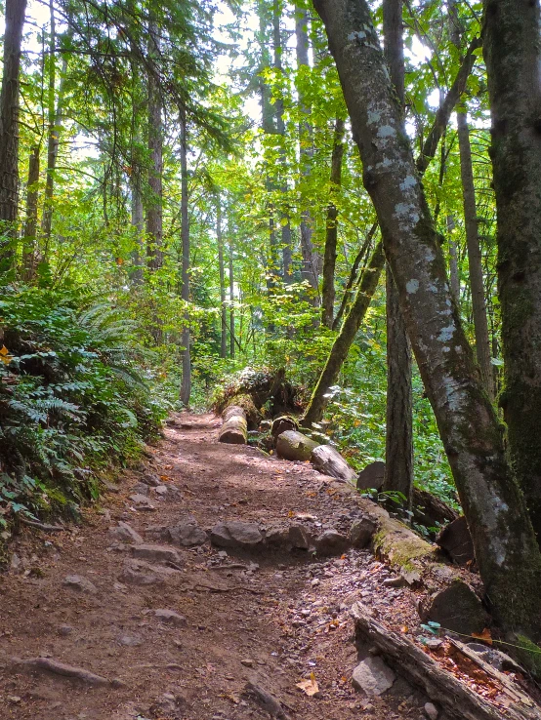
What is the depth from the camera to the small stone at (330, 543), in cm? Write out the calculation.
Edge pixels: (315, 543), (350, 543)
True size parallel to the image plane ≈ 30.9 cm
Apparent size = 350 − 315 = 35 px
Focal length ≈ 460 px
Depth = focal length × true size ÷ apparent size = 460 × 30.9 ÷ 35 = 406.1 cm
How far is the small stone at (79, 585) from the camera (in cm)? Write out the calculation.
Edge pixels: (64, 578), (96, 589)
True size parallel to the image plane ≈ 20.9 cm
Apparent size = √((96 − 64)² + (589 − 578)²) = 34 px
Depth = focal length × true size ÷ apparent size = 460 × 20.9 ÷ 34 = 282.8 cm
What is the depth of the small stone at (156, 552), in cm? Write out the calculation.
Edge pixels: (130, 550), (180, 556)
True size parallel to the image plane ≈ 38.7 cm
Apparent size = √((180 − 130)² + (556 − 550)²) = 50 px
Depth = focal length × true size ÷ apparent size = 460 × 38.7 ÷ 50 = 356.0 cm
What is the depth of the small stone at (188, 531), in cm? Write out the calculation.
Edge pixels: (168, 532), (206, 532)
True size parallel to the image plane ≈ 32.6 cm
Apparent size = 206 − 168 = 38 px
Depth = focal length × true size ÷ apparent size = 460 × 32.6 ÷ 38 = 394.6 cm
